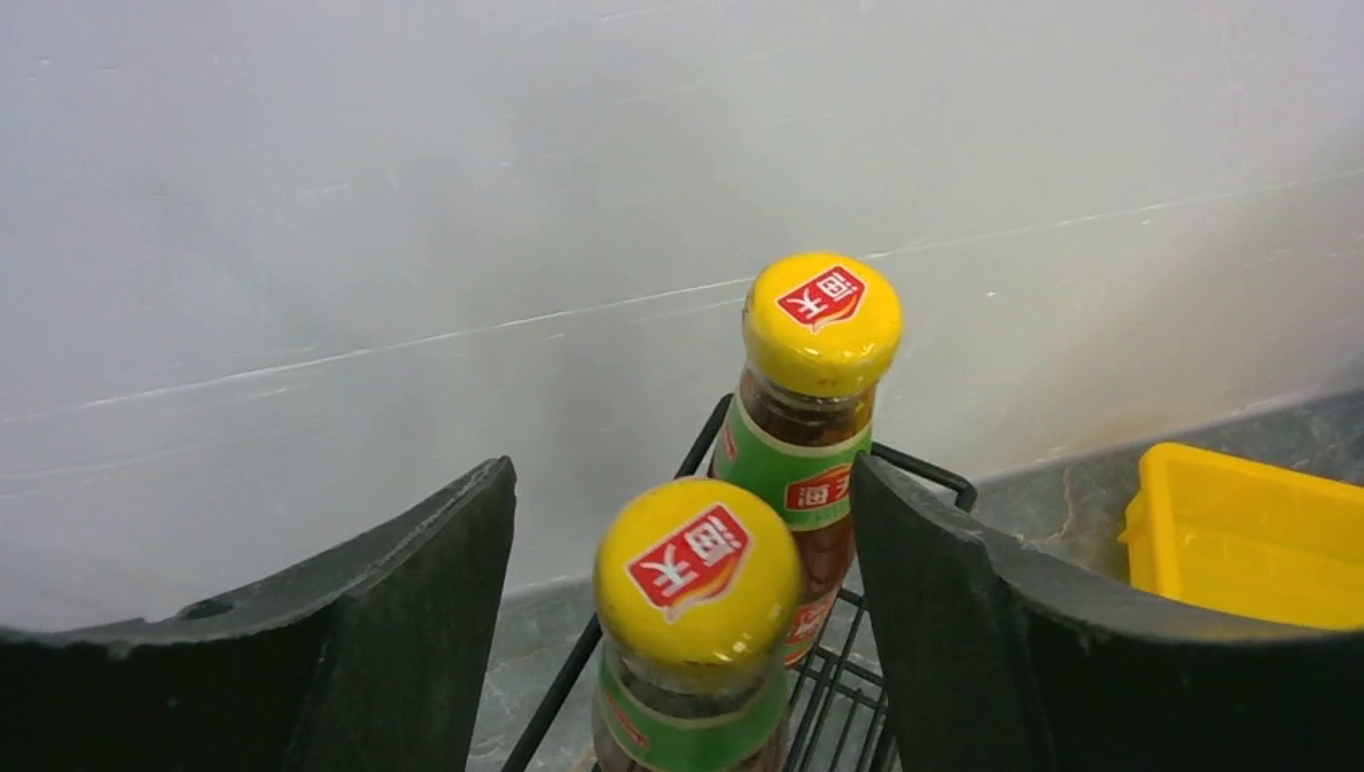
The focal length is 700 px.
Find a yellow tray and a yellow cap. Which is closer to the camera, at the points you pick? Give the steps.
Yellow tray: at (1242, 537), depth ≈ 46.1 cm
Yellow cap: at (821, 309), depth ≈ 13.7 cm
Compare the depths: 13.7 < 46.1
Answer: yellow cap
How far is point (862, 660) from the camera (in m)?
0.419
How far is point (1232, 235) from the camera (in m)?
0.349
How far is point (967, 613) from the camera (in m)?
0.089
